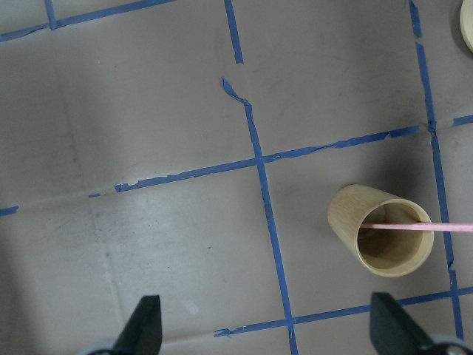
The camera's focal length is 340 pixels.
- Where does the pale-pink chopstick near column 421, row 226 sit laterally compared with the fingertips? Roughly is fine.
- Right by 18 cm
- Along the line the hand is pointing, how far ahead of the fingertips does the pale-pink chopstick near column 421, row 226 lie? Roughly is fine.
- About 19 cm
